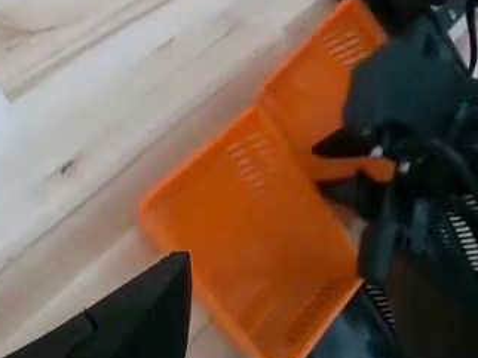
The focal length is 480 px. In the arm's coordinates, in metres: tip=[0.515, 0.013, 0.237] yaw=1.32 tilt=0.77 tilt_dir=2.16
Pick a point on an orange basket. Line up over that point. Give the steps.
Orange basket: at (238, 211)
Where the gripper would land: (62, 279)
Offset right in the picture ≈ 0.123 m
Offset up in the picture ≈ 0.052 m
Picture right, in the arm's axes = (cos(yaw), sin(yaw)) = (cos(1.32), sin(1.32)) = (0.248, 0.969)
Picture up, in the arm's axes = (-sin(yaw), cos(yaw)) = (-0.969, 0.248)
Move = offset right × picture right + offset up × picture up = 0.123 × (0.248, 0.969) + 0.052 × (-0.969, 0.248) = (-0.020, 0.132) m
Target = tip + move = (0.515, 0.013) + (-0.020, 0.132) = (0.495, 0.145) m
Length of the move = √((-0.020)² + 0.132²) = 0.134 m
Lined up to begin with (within 0.02 m)? 0.134 ≥ 0.02, so no
